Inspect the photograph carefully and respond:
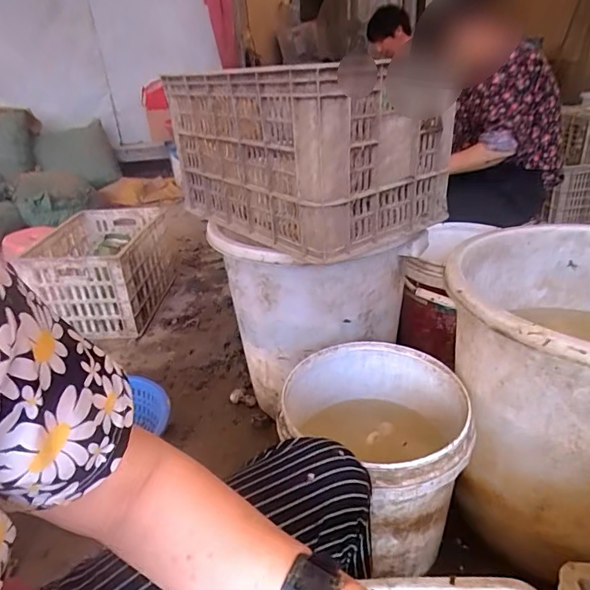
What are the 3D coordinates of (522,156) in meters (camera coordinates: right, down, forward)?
(0.792, -0.482, 1.559)

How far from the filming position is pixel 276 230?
833 mm

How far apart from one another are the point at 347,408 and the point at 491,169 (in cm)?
110.7

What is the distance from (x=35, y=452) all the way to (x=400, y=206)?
2.377 feet

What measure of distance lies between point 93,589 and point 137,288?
1315mm

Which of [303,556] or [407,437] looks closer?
[303,556]

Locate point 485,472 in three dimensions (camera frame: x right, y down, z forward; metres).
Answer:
(0.324, 0.303, 0.764)

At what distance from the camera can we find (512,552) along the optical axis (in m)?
0.784

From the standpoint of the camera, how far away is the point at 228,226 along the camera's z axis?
3.041 feet

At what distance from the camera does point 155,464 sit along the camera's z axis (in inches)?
13.31

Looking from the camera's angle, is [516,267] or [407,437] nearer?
[407,437]

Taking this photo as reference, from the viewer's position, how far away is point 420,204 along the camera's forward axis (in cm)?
88.3

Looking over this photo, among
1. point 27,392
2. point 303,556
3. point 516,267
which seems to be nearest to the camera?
point 27,392

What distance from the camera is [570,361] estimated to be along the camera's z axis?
533 millimetres

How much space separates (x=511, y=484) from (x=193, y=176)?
0.859m

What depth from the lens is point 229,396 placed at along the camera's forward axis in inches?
49.12

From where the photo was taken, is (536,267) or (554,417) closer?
(554,417)

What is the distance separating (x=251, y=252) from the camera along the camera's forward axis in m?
0.847

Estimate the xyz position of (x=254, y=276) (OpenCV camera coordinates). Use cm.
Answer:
(-8.2, -3.7, 89.9)

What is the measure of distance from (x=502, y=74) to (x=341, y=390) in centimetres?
133.9

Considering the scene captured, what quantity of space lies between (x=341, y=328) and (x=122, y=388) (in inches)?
25.44

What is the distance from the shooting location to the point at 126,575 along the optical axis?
0.405 metres

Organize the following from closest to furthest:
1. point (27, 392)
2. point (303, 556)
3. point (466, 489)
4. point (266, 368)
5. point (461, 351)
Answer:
point (27, 392)
point (303, 556)
point (461, 351)
point (466, 489)
point (266, 368)
